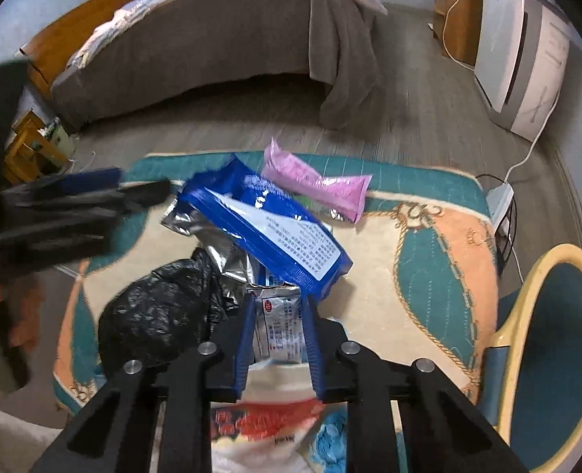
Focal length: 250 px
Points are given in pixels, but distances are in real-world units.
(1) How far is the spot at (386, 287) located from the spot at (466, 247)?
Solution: 9.3 centimetres
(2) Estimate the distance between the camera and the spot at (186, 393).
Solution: 5.2 centimetres
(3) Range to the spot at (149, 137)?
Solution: 81.7 centimetres
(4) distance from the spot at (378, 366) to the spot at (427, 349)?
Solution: 13.3 centimetres
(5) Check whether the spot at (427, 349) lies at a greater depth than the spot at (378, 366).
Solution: yes
